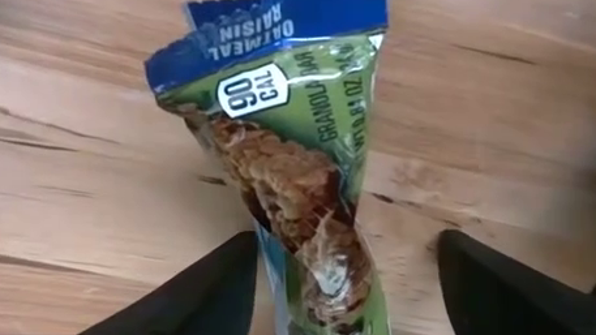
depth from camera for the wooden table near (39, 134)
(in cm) roughly 9.6 centimetres
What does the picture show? A blue-and-green oatmeal raisin granola bar lies on a wooden surface, with two dark gripper fingers at the bottom of the view.
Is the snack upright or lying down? Lying down
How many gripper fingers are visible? Two gripper fingers are visible.
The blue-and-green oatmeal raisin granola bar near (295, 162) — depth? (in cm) roughly 7.5 centimetres
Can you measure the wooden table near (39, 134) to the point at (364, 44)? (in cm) roughly 7.5 centimetres
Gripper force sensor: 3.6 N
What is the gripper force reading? The gripper force reading is 3.6 N.
